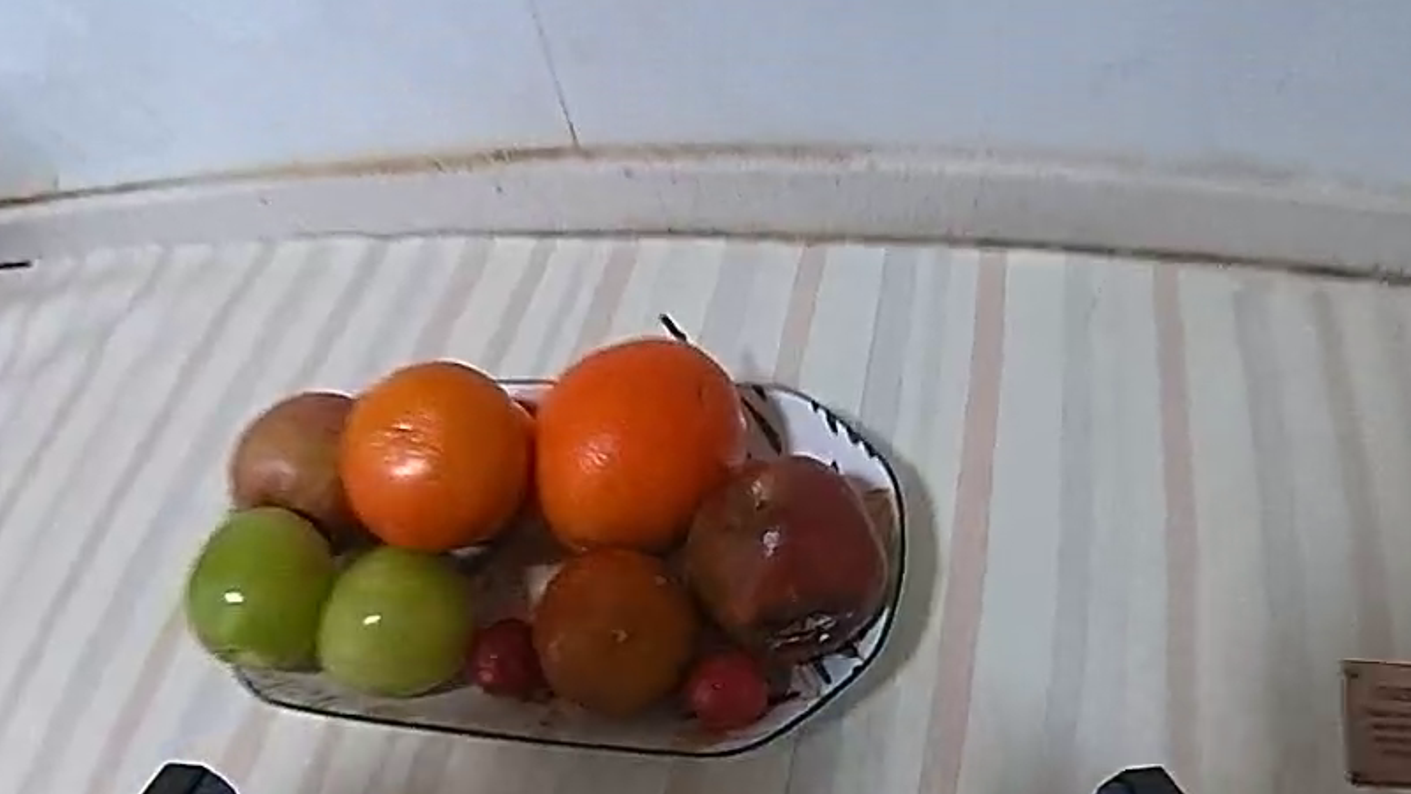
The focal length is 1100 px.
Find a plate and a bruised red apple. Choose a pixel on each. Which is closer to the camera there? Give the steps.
Plate: at (799, 426), depth ≈ 42.9 cm
Bruised red apple: at (789, 569), depth ≈ 34.4 cm
Compare the depths: 34.4 < 42.9
Closer: bruised red apple
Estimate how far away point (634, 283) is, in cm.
53.4
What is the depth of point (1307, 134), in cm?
41.6
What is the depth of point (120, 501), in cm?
51.5
